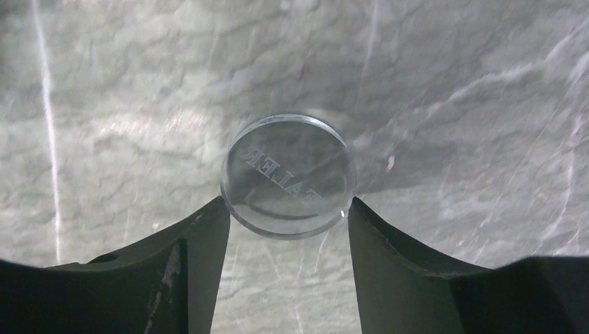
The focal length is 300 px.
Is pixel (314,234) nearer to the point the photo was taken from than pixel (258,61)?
no
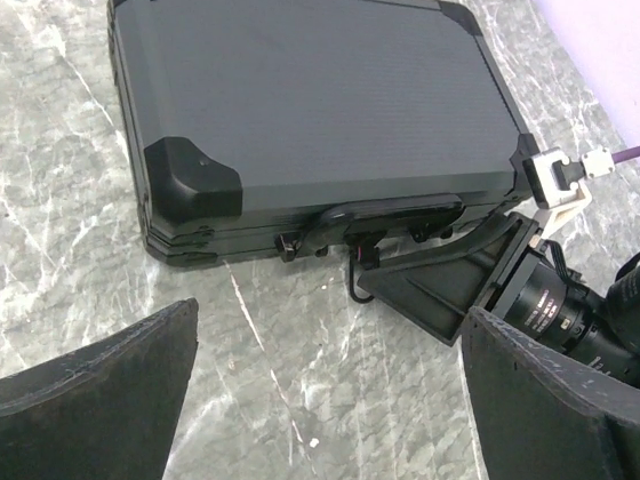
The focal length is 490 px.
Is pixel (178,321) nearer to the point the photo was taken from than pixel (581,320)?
yes
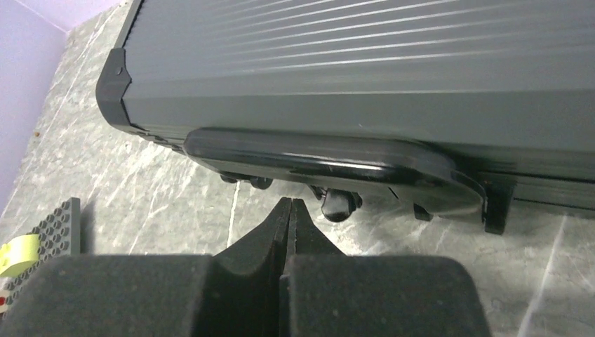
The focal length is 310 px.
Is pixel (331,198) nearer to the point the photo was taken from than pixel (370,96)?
no
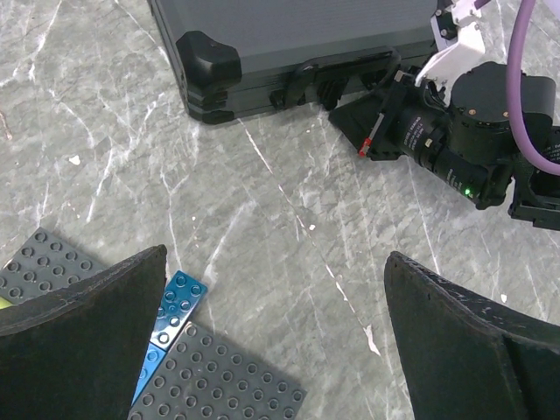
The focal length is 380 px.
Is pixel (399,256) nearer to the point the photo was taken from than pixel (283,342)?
yes
